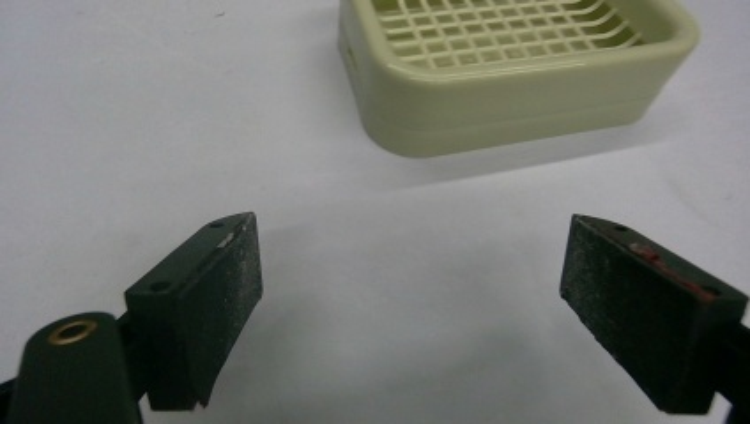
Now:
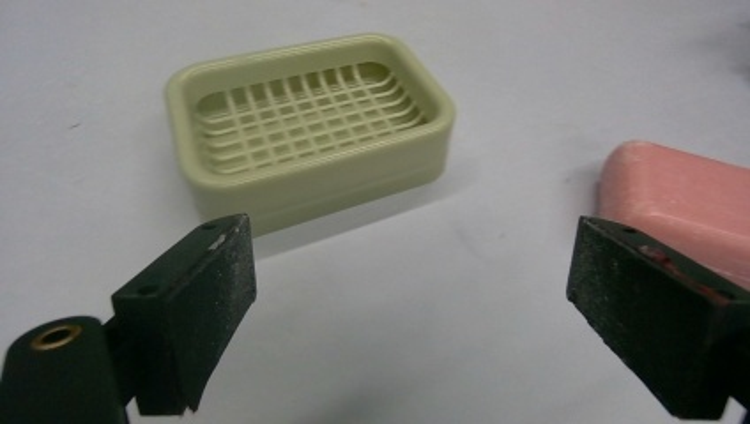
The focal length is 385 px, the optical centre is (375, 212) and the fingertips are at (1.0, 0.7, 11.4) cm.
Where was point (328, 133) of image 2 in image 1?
[519, 46]
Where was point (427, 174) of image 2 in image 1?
[627, 112]
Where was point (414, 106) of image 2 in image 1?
[626, 27]
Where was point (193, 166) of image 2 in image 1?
[387, 54]
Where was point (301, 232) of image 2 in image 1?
[482, 158]
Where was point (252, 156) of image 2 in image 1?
[432, 60]
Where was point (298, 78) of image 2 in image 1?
out of view
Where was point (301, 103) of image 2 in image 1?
[482, 11]
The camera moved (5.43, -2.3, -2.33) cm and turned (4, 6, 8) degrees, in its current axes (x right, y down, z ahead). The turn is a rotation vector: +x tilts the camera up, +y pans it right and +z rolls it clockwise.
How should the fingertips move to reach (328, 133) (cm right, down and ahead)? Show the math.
Same point in image 1: (519, 46)
Lens distortion: small
Corrected for the turn = (519, 46) rotated by (-4, -6, -8) degrees = (450, 67)
Parallax in x = 450 - 328 = 122 px
Pixels from centre = 450 - 375 = 75 px
Depth = (focal length · move right - pixels from centre · move ahead) / parallax = (385 · 5.43 - 75 · (-2.33)) / 122 = (2090.55 - (-174.75)) / 122 = 2265.3 / 122 = 18.6 cm
Right of the camera = (x - centre x) · depth / focal length = (328 - 375) · 18.6 / 385 = -2.3 cm
Down from the camera = (y - centre y) · depth / focal length = (133 - 212) · 18.6 / 385 = -3.8 cm
From the fingertips = (right, down, depth) - fingertips = (-2.3, -3.8, 18.6) - (1.0, 0.7, 11.4) = (-3.3, -4.5, 7.2) cm
Between the fingers? no
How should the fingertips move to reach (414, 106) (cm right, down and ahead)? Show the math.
Same point in image 1: (626, 27)
Lens distortion: small
Corrected for the turn = (626, 27) rotated by (-4, -6, -8) degrees = (542, 41)
Parallax in x = 542 - 414 = 128 px
Pixels from centre = 542 - 375 = 167 px
Depth = (focal length · move right - pixels from centre · move ahead) / parallax = (385 · 5.43 - 167 · (-2.33)) / 128 = (2090.55 - (-389.11)) / 128 = 2479.66 / 128 = 19.4 cm
Right of the camera = (x - centre x) · depth / focal length = (414 - 375) · 19.4 / 385 = 2.0 cm
Down from the camera = (y - centre y) · depth / focal length = (106 - 212) · 19.4 / 385 = -5.3 cm
From the fingertips = (right, down, depth) - fingertips = (2.0, -5.3, 19.4) - (1.0, 0.7, 11.4) = (1.0, -6.0, 8.0) cm
Between the fingers? no
